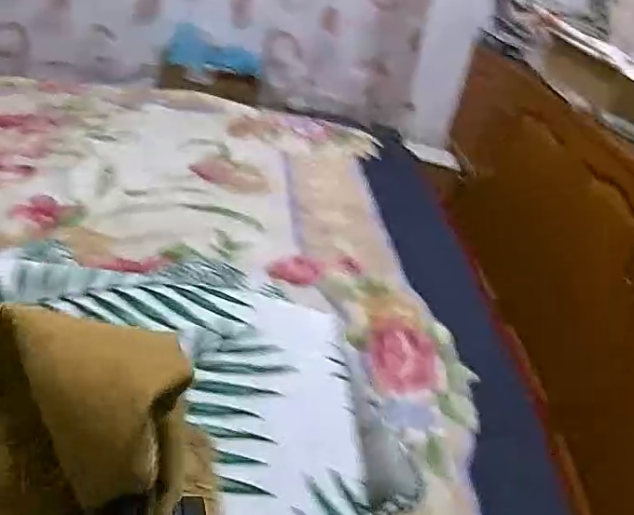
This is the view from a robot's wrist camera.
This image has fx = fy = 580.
- Can you tell if the floral quilt located at (69, 170) is more than 140 centimetres away from the camera? True or false?
- false
- State how much farther from the camera the wooden cabinet located at (626, 273) is than the spot at (342, 315).
- 36.4 centimetres
- Ranking the spot at (386, 93) and the spot at (606, 80) by distance from the camera, which comes out farther?
- the spot at (386, 93)
- From where this photo was taken, how far away is the spot at (484, 46)?
- 185.7 centimetres
